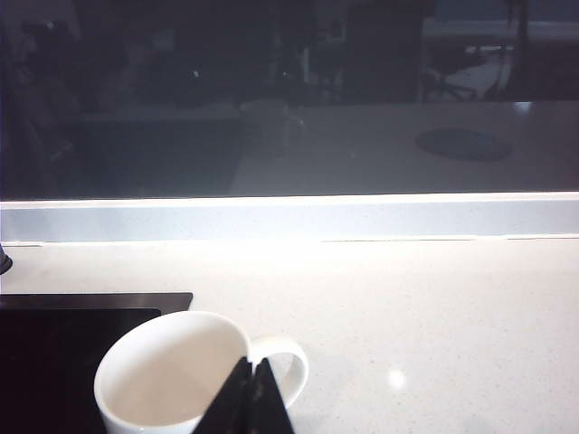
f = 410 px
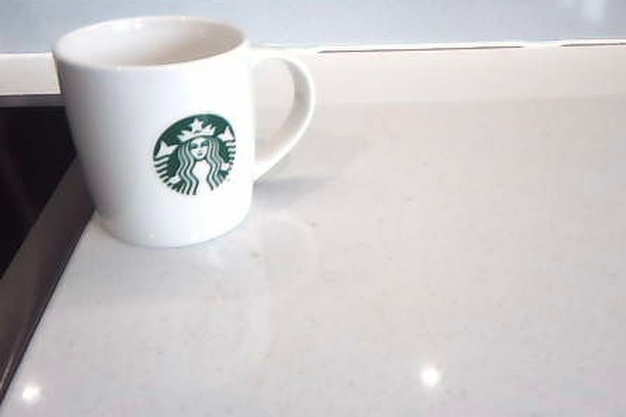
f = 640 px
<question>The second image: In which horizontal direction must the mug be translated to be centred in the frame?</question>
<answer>Right.</answer>
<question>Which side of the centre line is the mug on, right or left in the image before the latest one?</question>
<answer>Left.</answer>
